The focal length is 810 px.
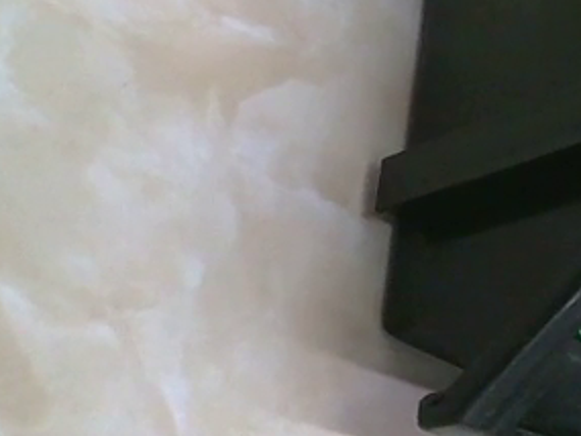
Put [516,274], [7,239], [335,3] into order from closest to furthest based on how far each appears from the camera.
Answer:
[7,239]
[516,274]
[335,3]

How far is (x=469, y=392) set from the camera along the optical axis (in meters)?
0.139

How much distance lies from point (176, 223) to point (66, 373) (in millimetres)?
34

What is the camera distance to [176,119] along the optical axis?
15.6cm

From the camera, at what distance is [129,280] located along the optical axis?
5.57 inches

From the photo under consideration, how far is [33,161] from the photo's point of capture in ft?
0.446

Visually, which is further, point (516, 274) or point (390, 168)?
point (390, 168)

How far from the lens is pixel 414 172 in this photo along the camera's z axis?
17.4 centimetres

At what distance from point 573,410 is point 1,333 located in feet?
0.345

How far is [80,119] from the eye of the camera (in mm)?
143

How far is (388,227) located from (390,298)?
0.018 metres

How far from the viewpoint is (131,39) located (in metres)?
0.154

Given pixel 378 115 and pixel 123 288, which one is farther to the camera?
pixel 378 115

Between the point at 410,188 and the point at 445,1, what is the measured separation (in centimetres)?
6.6

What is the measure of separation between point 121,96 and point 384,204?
61 mm

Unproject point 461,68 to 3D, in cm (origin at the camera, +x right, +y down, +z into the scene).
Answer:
(4.2, -3.6, 19.3)

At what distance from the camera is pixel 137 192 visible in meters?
0.147

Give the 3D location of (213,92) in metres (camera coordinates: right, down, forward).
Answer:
(-0.015, -0.025, 0.164)

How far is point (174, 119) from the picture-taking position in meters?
0.156

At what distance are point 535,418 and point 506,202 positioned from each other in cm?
4.3

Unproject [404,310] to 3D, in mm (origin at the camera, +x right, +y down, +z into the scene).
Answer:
(25, 20, 175)

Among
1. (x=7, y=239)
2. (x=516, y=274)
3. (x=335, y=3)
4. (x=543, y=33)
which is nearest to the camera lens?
(x=7, y=239)

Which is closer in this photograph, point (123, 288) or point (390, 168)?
point (123, 288)
